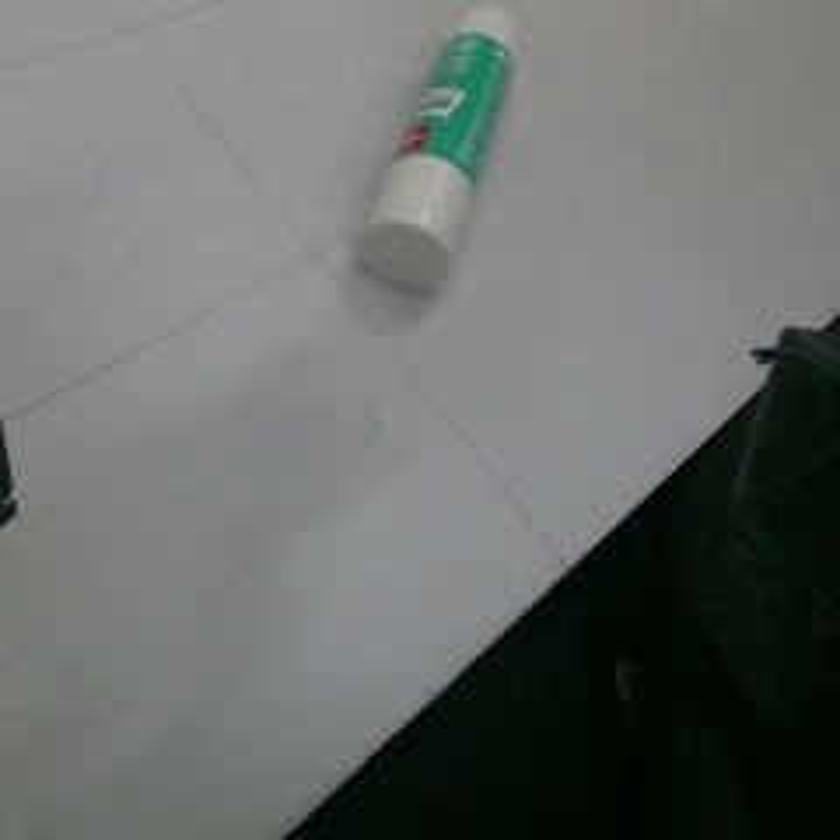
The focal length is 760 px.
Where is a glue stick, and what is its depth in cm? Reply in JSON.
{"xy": [421, 204], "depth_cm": 19.7}
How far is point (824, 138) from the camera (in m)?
0.298
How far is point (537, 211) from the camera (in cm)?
24.0
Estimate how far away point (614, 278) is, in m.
0.238
